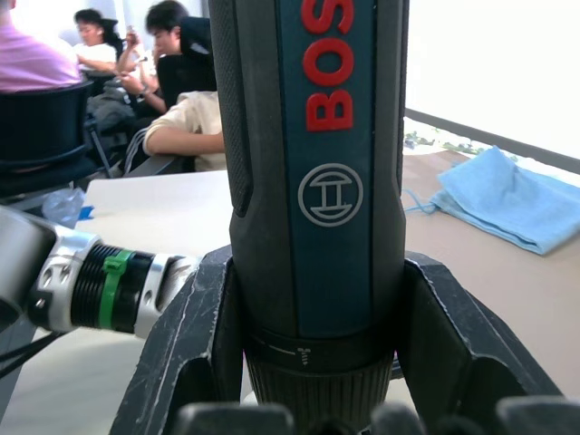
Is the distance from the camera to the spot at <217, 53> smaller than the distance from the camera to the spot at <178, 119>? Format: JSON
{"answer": true}
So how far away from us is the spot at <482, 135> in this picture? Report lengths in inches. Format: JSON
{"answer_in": 31.5}
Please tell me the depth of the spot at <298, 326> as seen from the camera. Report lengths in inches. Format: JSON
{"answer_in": 2.8}
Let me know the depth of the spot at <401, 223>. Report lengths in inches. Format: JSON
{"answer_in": 2.7}
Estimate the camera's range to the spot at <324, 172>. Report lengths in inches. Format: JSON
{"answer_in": 2.4}
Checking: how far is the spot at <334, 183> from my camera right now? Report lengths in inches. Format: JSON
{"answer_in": 2.4}
